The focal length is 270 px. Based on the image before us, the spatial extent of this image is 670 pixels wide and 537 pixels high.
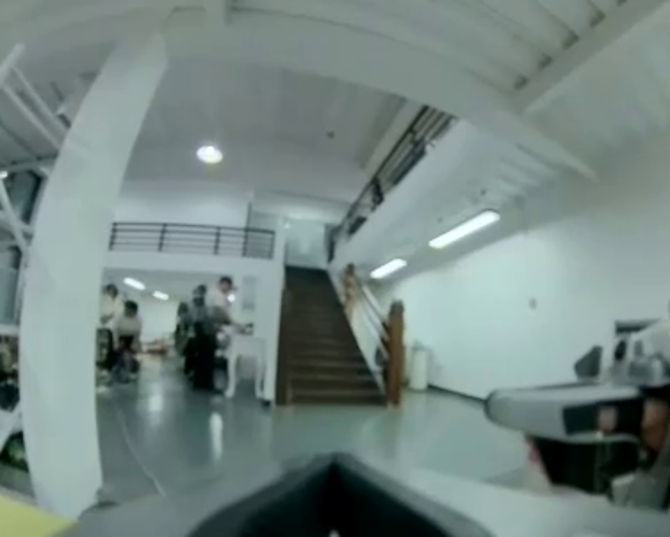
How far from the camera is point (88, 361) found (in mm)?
843

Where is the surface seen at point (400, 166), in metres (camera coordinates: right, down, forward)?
(1.009, -1.613, 4.172)

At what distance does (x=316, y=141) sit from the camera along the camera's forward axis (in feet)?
22.782

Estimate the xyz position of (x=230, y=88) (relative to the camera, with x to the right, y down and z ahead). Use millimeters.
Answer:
(-2116, -3858, 5115)

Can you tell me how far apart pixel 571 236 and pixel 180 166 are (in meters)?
8.108

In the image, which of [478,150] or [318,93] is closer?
[478,150]

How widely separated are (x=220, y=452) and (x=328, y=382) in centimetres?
197.5

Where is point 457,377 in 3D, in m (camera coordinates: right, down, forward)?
(1.918, 1.629, 3.725)

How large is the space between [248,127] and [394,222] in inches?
188.07

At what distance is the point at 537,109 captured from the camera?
5.422ft

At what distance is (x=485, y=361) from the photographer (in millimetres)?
3252

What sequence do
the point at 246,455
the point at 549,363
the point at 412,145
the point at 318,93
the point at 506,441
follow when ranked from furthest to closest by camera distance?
the point at 318,93 > the point at 412,145 > the point at 549,363 > the point at 506,441 > the point at 246,455

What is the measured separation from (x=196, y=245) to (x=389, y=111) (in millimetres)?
5664

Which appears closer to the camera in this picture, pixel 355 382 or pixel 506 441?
pixel 506 441

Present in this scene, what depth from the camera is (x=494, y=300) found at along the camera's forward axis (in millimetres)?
3321

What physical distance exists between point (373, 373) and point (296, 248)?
4399mm

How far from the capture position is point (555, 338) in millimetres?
2347

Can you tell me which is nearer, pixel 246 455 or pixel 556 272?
pixel 246 455

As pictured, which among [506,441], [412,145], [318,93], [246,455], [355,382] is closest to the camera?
[246,455]

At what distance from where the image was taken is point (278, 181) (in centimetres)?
705.0

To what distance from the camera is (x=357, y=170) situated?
7.643 meters

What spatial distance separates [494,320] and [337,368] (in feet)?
7.339

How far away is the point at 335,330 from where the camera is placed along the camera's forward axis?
437.4 cm
